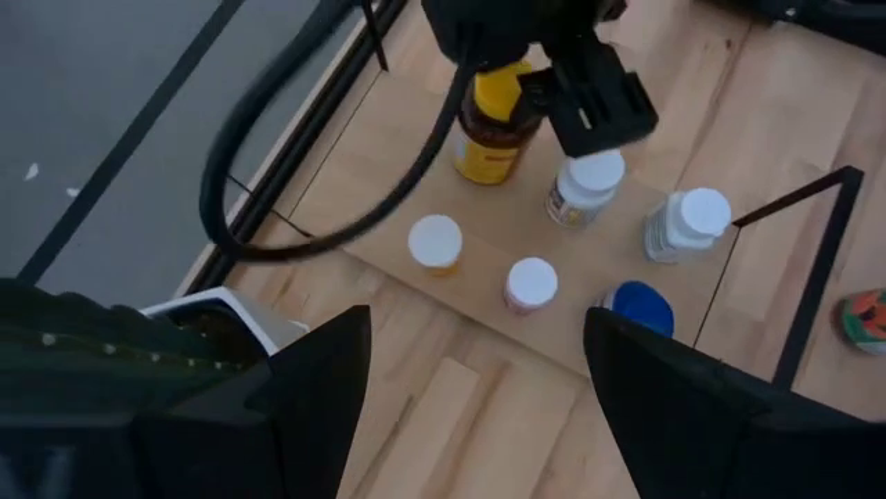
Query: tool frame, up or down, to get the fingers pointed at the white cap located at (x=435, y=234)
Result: down
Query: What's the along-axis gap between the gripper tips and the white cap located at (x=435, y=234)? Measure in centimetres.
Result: 26.0
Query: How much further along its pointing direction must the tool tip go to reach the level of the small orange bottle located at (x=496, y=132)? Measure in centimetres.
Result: 25.9
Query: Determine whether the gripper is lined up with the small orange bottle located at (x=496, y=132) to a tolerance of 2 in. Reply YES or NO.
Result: YES.
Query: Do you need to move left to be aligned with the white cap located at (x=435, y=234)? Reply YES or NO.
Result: YES.
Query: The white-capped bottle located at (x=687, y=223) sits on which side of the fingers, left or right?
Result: right
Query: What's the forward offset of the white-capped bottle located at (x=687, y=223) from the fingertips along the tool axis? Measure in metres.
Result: 0.241
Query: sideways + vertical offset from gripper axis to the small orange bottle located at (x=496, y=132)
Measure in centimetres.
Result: right by 2.7 / up by 2.5
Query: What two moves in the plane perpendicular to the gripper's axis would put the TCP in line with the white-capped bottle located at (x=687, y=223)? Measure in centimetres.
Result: right by 17.8 / down by 4.2
